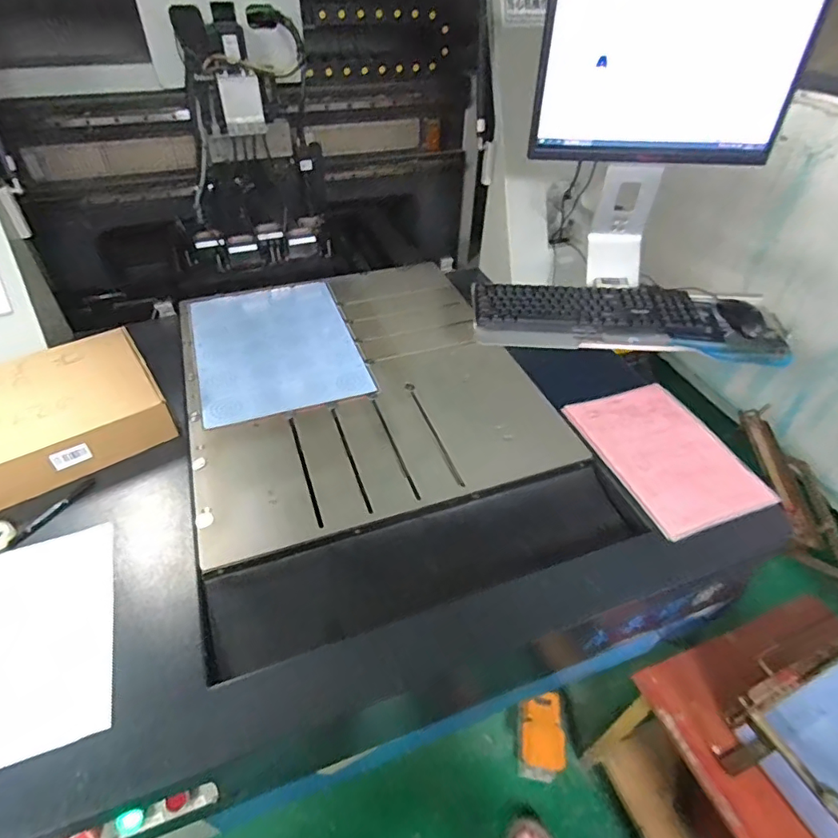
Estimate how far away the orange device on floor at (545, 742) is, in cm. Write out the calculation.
Edge pixels: (543, 693), (546, 782)
Physical span: about 22.2 cm
Span in pixels = sqrt((546 - 543)^2 + (782 - 693)^2) = 89 px
Focal length: about 510 px
Depth = focal length * physical span / span in pixels = 510 * 22.2 / 89 = 127.2 cm
